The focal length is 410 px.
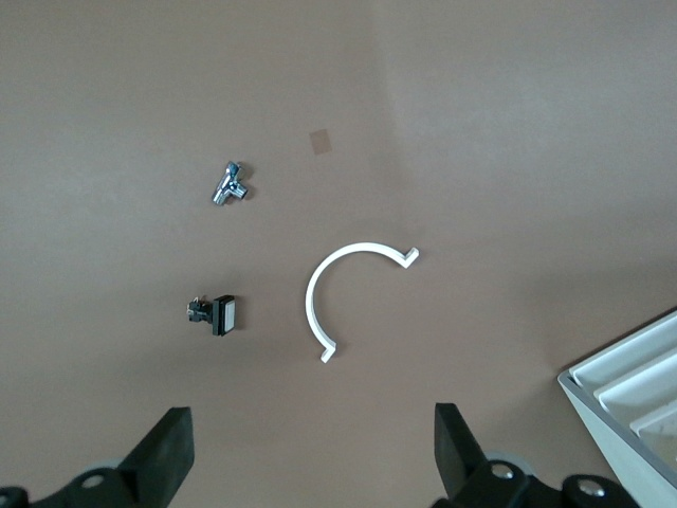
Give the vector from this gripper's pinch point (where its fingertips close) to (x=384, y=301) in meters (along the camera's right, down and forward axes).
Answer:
(0.070, -0.003, 0.406)

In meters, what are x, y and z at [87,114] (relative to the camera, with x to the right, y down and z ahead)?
(-0.343, -0.194, 0.547)

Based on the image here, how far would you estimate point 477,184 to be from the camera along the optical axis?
541 mm

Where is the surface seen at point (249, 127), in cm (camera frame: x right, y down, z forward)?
(-12.3, -17.4, 54.2)

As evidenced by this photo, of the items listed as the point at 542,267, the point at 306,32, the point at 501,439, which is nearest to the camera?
the point at 306,32

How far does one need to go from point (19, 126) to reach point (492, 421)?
0.778 meters

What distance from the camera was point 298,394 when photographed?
0.596 meters

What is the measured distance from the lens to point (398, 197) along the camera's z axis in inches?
21.58

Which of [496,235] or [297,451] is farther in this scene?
[297,451]

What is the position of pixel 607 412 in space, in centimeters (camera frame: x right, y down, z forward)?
(31.5, 18.2, 48.2)

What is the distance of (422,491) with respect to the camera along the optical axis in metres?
0.612

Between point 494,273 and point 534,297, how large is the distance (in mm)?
66

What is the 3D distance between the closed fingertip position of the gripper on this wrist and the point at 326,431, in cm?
47.9

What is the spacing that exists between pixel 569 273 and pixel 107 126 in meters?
0.657

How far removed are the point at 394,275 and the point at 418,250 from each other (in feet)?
0.157

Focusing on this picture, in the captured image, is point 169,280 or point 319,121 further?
point 169,280

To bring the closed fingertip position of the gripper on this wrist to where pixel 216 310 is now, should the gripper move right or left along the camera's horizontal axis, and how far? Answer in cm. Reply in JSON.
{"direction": "left", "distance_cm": 15.9}

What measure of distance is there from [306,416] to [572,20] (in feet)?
2.087

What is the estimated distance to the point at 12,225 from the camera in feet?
1.885

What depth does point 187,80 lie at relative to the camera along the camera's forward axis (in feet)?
1.758

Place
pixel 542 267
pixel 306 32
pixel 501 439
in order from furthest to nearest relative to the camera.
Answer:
pixel 501 439 → pixel 542 267 → pixel 306 32

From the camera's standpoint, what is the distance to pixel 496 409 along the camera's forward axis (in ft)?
1.928

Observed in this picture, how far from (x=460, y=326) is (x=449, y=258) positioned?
98mm

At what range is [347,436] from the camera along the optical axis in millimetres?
603

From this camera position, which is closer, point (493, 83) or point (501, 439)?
point (493, 83)

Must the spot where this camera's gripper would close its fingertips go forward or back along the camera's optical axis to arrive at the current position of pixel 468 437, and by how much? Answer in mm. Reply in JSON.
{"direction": "back", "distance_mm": 40}

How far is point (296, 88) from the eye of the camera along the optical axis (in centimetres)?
53.2
